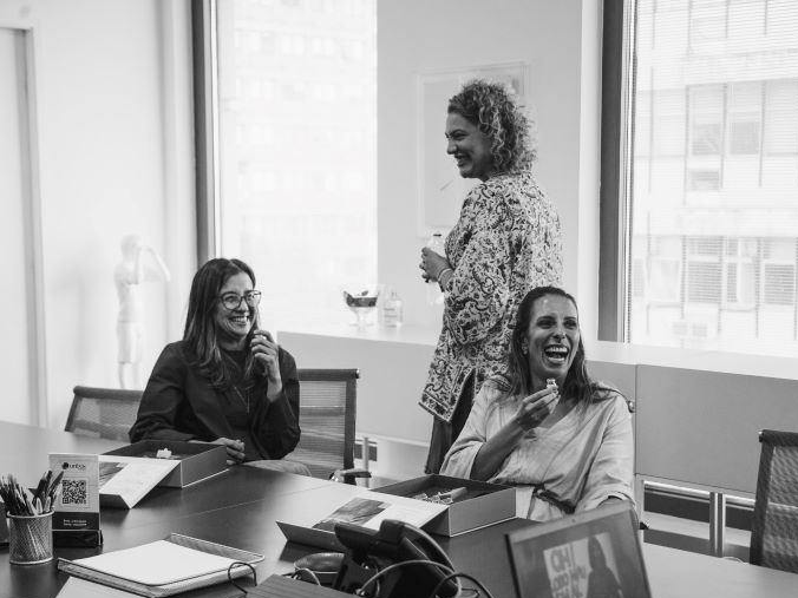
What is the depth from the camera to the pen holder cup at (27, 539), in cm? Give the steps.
Opposite edges: (30, 516), (30, 565)
Actual size parallel to the image plane: about 9.2 cm
Size in the image = 565 - 516 = 49 px
Focal length: about 1110 px
Distance from the camera = focal length * actual size / size in the image = 1110 * 9.2 / 49 = 208.4 cm
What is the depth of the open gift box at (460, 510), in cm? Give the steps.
Opposite edges: (372, 489), (516, 512)
Actual size parallel to the image plane: about 30.2 cm
Size in the image = sqrt((516 - 372)^2 + (512 - 489)^2) = 146 px
Distance from the camera = focal length * actual size / size in the image = 1110 * 30.2 / 146 = 229.6 cm
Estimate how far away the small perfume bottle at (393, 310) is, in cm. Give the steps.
Opposite edges: (392, 290), (392, 329)
Actual size parallel to the image plane: about 18.4 cm
Size in the image = 329 - 290 = 39 px
Distance from the camera = focal length * actual size / size in the image = 1110 * 18.4 / 39 = 523.7 cm
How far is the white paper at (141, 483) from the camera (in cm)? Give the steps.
Opposite edges: (99, 458), (179, 462)
Actual size parallel to the image plane: about 18.9 cm
Size in the image = sqrt((179 - 99)^2 + (462 - 458)^2) = 80 px
Distance from the camera = focal length * actual size / size in the image = 1110 * 18.9 / 80 = 262.2 cm
